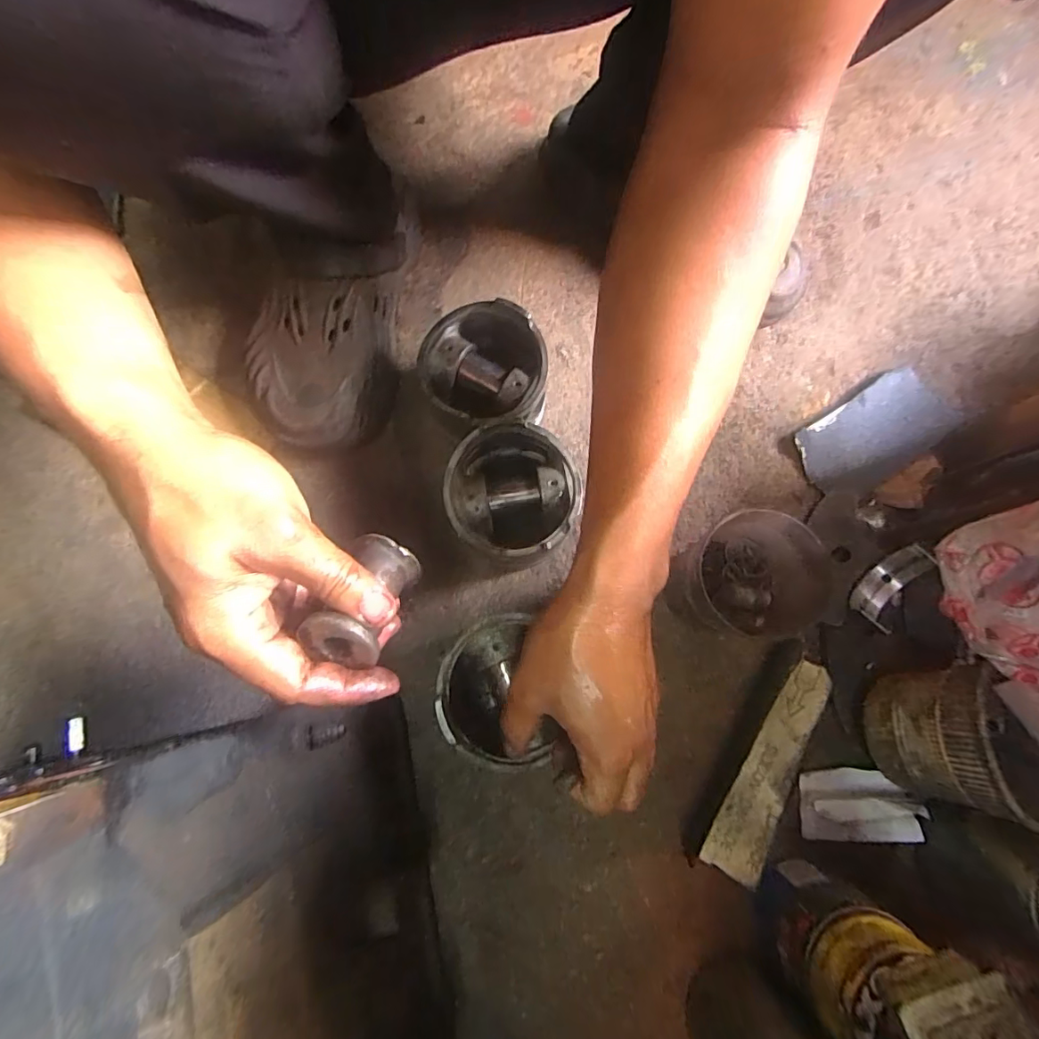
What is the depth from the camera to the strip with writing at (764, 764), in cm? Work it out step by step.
Edge pixels: (810, 661), (726, 876)
Physical size across the line of sight ≈ 16.9 cm
Size in the image = √((810 - 726)² + (876 - 661)²) = 231 px
Focal length ≈ 520 px
Distance from the camera = focal length · physical size / size in the image = 520 · 16.9 / 231 = 38.0 cm
